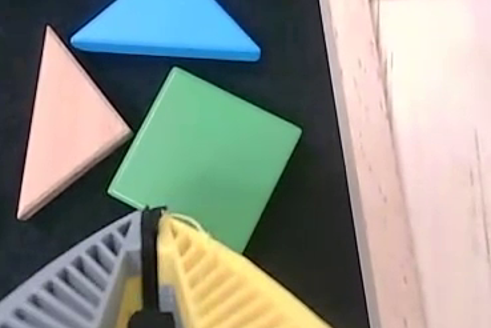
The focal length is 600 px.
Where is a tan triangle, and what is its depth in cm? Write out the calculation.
Location: (65, 124)
Opposite edges: (31, 122), (128, 137)
Span in pixels = √((128 − 31)² + (137 − 122)²) = 98 px
Real span ≈ 2.4 cm
Depth = focal length × real span / span in pixels = 600 × 2.4 / 98 = 14.7 cm
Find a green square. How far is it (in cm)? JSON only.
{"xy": [209, 159], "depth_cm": 14.3}
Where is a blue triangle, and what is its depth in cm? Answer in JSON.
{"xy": [166, 18], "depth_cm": 15.1}
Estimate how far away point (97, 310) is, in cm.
9.6
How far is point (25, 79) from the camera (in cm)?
15.7
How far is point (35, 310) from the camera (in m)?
0.096
